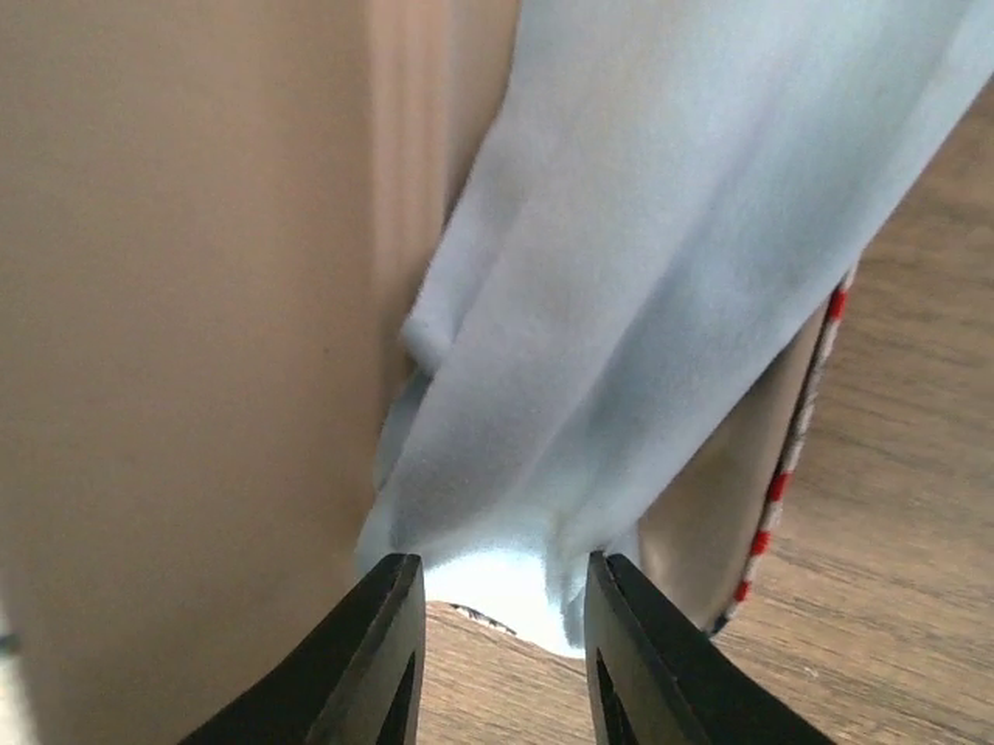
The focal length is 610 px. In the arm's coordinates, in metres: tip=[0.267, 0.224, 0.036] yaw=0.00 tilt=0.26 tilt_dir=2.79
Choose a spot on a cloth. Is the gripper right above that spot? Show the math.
Cloth: pixel (691, 163)
Spot straight below the gripper: (513, 564)
Gap right in the image ≈ 0.022 m
Gap up in the image ≈ 0.064 m
Image right, in the arm's axes = (cos(yaw), sin(yaw)) = (cos(0.00), sin(0.00)) = (1.000, 0.000)
Image up, in the arm's axes = (-sin(yaw), cos(yaw)) = (0.000, 1.000)
Move = gap right × image right + gap up × image up = 0.022 × (1.000, 0.000) + 0.064 × (0.000, 1.000) = (0.022, 0.064) m
Goal = tip + move = (0.267, 0.224) + (0.022, 0.064) = (0.289, 0.288) m
Distance to move = √(0.022² + 0.064²) = 0.068 m
Lined up (within 0.02 m)? 0.068 ≥ 0.02, so no
